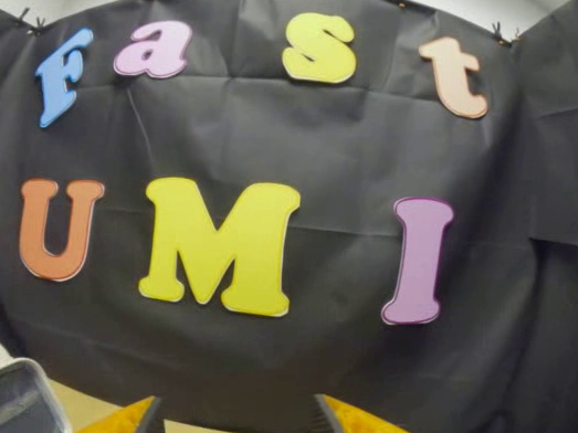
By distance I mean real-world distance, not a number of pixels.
As the crow flies, the point at x=175, y=81 to the point at x=493, y=408 is 129.2 cm.
As far as I can tell, the point at x=185, y=288 is 78.6 cm from the camera.
The point at x=493, y=408 appears at a camera distance of 73.9 cm.
Measured from the camera, the point at x=456, y=431 is 72.0 cm away.
In camera coordinates, the point at x=462, y=82 has a depth of 85.7 cm.
The point at x=180, y=214 lies at roughly 80.8 cm from the camera.
